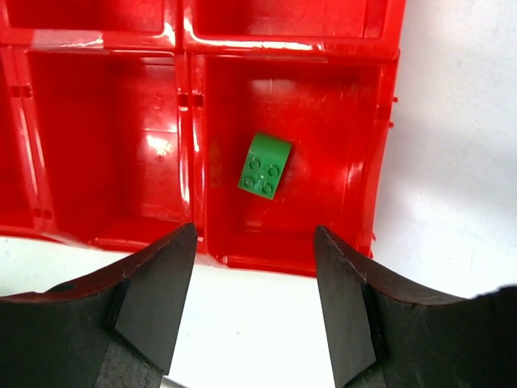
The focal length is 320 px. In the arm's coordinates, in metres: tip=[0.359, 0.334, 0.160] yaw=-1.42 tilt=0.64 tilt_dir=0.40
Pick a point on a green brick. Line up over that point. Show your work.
Green brick: at (268, 153)
Going straight down, the gripper lands at: (288, 174)
Gap right in the image ≈ -0.014 m
Gap up in the image ≈ 0.021 m
Image right, in the arm's axes = (cos(yaw), sin(yaw)) = (cos(-1.42), sin(-1.42)) = (0.150, -0.989)
Image up, in the arm's axes = (-sin(yaw), cos(yaw)) = (0.989, 0.150)
Move = gap right × image right + gap up × image up = -0.014 × (0.150, -0.989) + 0.021 × (0.989, 0.150) = (0.019, 0.017) m
Goal = tip + move = (0.359, 0.334) + (0.019, 0.017) = (0.378, 0.351) m
Length of the move = √(0.019² + 0.017²) = 0.025 m
Lined up before moving (within 0.02 m)? 0.025 ≥ 0.02, so no
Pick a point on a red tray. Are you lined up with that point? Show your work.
Red tray: at (137, 101)
Going straight down, the gripper lands at: (288, 174)
Gap right in the image ≈ -0.132 m
Gap up in the image ≈ 0.063 m
Image right, in the arm's axes = (cos(yaw), sin(yaw)) = (cos(-1.42), sin(-1.42)) = (0.150, -0.989)
Image up, in the arm's axes = (-sin(yaw), cos(yaw)) = (0.989, 0.150)
Move = gap right × image right + gap up × image up = -0.132 × (0.150, -0.989) + 0.063 × (0.989, 0.150) = (0.043, 0.140) m
Goal = tip + move = (0.359, 0.334) + (0.043, 0.140) = (0.402, 0.474) m
Length of the move = √(0.043² + 0.140²) = 0.146 m
Lined up (within 0.02 m)? 0.146 ≥ 0.02, so no
